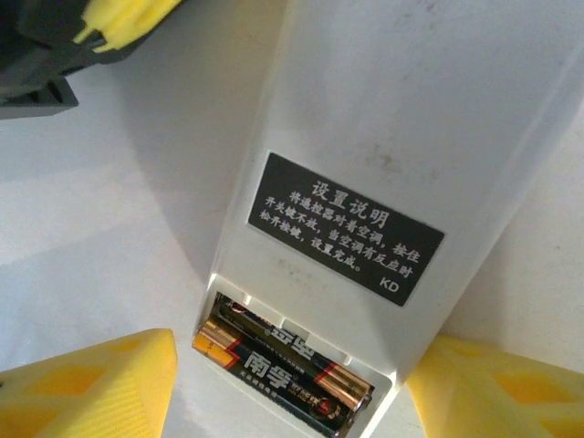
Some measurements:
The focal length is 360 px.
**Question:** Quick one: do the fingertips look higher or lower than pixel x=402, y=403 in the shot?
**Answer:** higher

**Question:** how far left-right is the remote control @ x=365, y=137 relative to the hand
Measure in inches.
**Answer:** 0.5 in right

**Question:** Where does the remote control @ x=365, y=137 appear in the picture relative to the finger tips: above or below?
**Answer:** above

